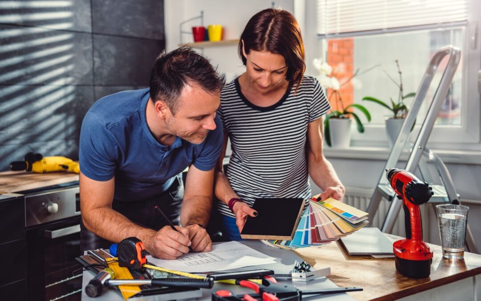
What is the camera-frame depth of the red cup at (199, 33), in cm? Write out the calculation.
Edges: (198, 26), (198, 42)
Physical span across the line of sight: about 11.1 cm
Apparent span = 42 - 26 = 16 px
Focal length: about 480 px
Depth = focal length * physical span / apparent span = 480 * 11.1 / 16 = 333.0 cm
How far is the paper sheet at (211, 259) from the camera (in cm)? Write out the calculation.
Edges: (146, 256), (275, 261)
Physical span across the line of sight: about 34.0 cm
Apparent span = sqrt((275 - 146)^2 + (261 - 256)^2) = 129 px
Depth = focal length * physical span / apparent span = 480 * 34.0 / 129 = 126.5 cm
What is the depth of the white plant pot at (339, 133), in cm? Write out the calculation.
Edges: (339, 117), (339, 149)
Physical span across the line of sight: about 19.0 cm
Apparent span = 149 - 117 = 32 px
Depth = focal length * physical span / apparent span = 480 * 19.0 / 32 = 285.0 cm
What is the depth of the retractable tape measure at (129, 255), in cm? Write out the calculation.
Edges: (132, 236), (132, 270)
Physical span across the line of sight: about 8.0 cm
Apparent span = 270 - 236 = 34 px
Depth = focal length * physical span / apparent span = 480 * 8.0 / 34 = 112.9 cm
